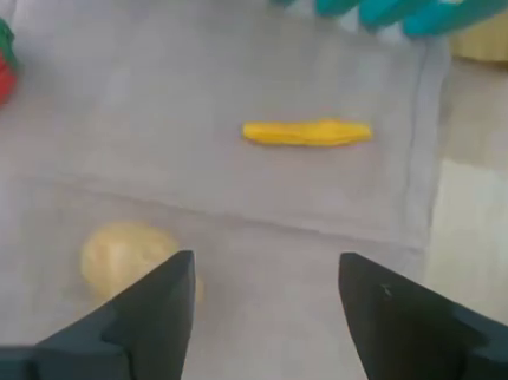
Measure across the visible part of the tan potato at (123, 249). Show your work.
Real size: about 3.9 cm
Edge pixels: (83, 278), (156, 227)
Size in pixels = sqrt((156 - 83)^2 + (278 - 227)^2) = 89 px
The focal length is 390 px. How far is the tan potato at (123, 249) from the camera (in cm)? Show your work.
Distance = focal length * real size / size in pixels = 390 * 3.9 / 89 = 17.1 cm
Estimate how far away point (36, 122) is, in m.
0.184
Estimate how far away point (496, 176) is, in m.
0.234
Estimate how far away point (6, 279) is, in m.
0.177
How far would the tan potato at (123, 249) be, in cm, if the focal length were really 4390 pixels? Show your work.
Distance = focal length * real size / size in pixels = 4390 * 3.9 / 89 = 192.4 cm
